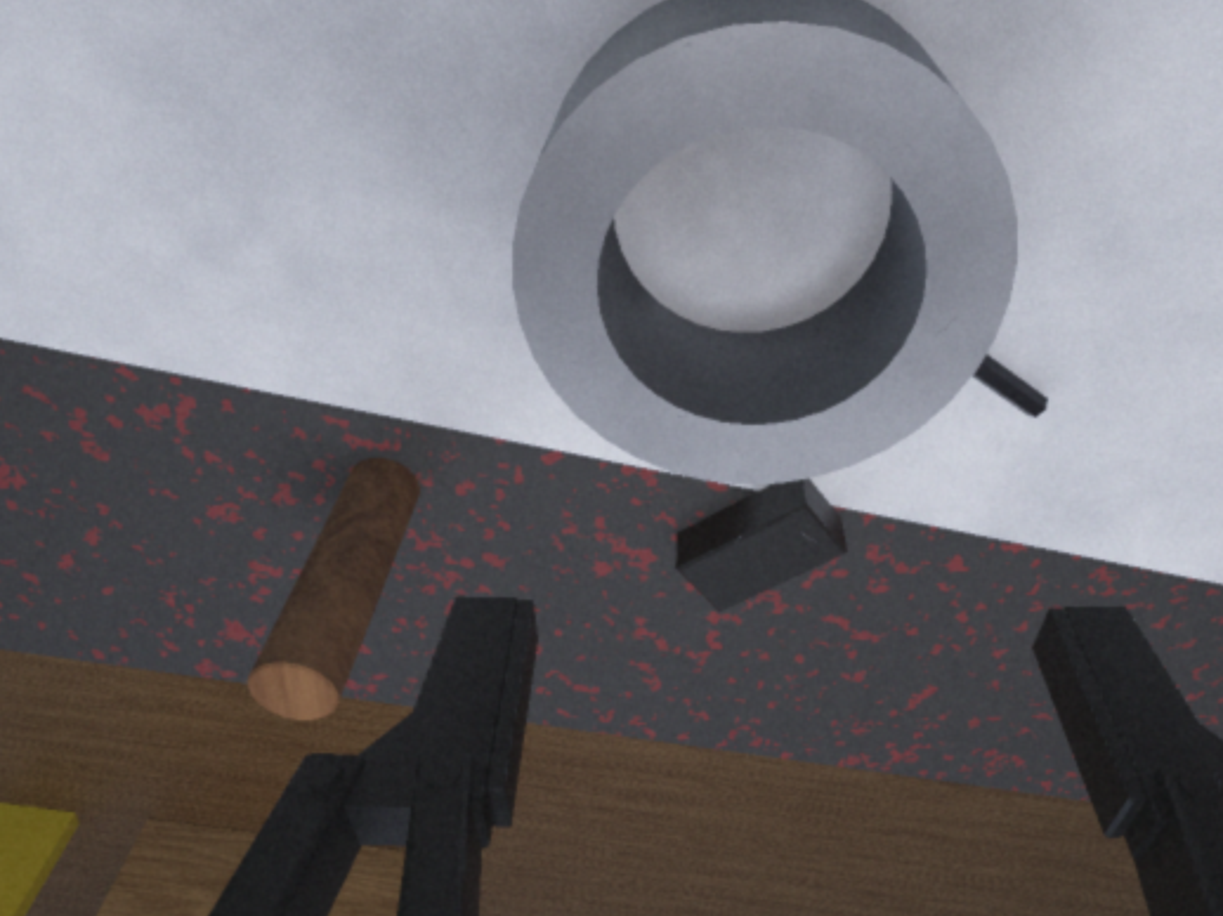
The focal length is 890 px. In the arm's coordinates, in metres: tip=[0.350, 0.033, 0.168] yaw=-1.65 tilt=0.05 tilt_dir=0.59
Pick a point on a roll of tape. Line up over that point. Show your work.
Roll of tape: at (818, 362)
Going straight down, the gripper lands at: (750, 245)
Error right in the picture: about 0.019 m
Error up in the picture: about -0.023 m
Picture right, in the arm's axes = (cos(yaw), sin(yaw)) = (cos(-1.65), sin(-1.65)) = (-0.079, -0.997)
Picture up, in the arm's axes = (-sin(yaw), cos(yaw)) = (0.997, -0.079)
Move = error right * picture right + error up * picture up = 0.019 * (-0.079, -0.997) + (-0.023) * (0.997, -0.079) = (-0.024, -0.017) m
Goal = tip + move = (0.350, 0.033) + (-0.024, -0.017) = (0.326, 0.016) m
Distance to move = sqrt((-0.024)^2 + (-0.017)^2) = 0.029 m
Lined up already (within 0.02 m)? 0.029 >= 0.02, so no
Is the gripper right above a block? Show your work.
Block: at (761, 541)
Going straight down, the gripper lands at: (750, 245)
Error right in the picture: about 0.010 m
Error up in the picture: about -0.095 m
Picture right, in the arm's axes = (cos(yaw), sin(yaw)) = (cos(-1.65), sin(-1.65)) = (-0.079, -0.997)
Picture up, in the arm's axes = (-sin(yaw), cos(yaw)) = (0.997, -0.079)
Move = error right * picture right + error up * picture up = 0.010 * (-0.079, -0.997) + (-0.095) * (0.997, -0.079) = (-0.096, -0.002) m
Goal = tip + move = (0.350, 0.033) + (-0.096, -0.002) = (0.254, 0.031) m
Distance to move = sqrt((-0.096)^2 + (-0.002)^2) = 0.096 m
Lined up (within 0.02 m)? 0.096 >= 0.02, so no
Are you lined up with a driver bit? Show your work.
Driver bit: at (1011, 388)
Going straight down, the gripper lands at: (750, 245)
Error right in the picture: about 0.080 m
Error up in the picture: about -0.041 m
Picture right, in the arm's axes = (cos(yaw), sin(yaw)) = (cos(-1.65), sin(-1.65)) = (-0.079, -0.997)
Picture up, in the arm's axes = (-sin(yaw), cos(yaw)) = (0.997, -0.079)
Move = error right * picture right + error up * picture up = 0.080 * (-0.079, -0.997) + (-0.041) * (0.997, -0.079) = (-0.047, -0.077) m
Goal = tip + move = (0.350, 0.033) + (-0.047, -0.077) = (0.303, -0.044) m
Distance to move = sqrt((-0.047)^2 + (-0.077)^2) = 0.090 m
Lined up (within 0.02 m)? 0.090 >= 0.02, so no
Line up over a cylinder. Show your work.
Cylinder: at (336, 593)
Going straight down, the gripper lands at: (750, 245)
Error right in the picture: about -0.115 m
Error up in the picture: about -0.082 m
Picture right, in the arm's axes = (cos(yaw), sin(yaw)) = (cos(-1.65), sin(-1.65)) = (-0.079, -0.997)
Picture up, in the arm's axes = (-sin(yaw), cos(yaw)) = (0.997, -0.079)
Move = error right * picture right + error up * picture up = -0.115 * (-0.079, -0.997) + (-0.082) * (0.997, -0.079) = (-0.073, 0.121) m
Goal = tip + move = (0.350, 0.033) + (-0.073, 0.121) = (0.277, 0.154) m
Distance to move = sqrt((-0.073)^2 + 0.121^2) = 0.141 m
Lined up already (within 0.02 m)? 0.141 >= 0.02, so no
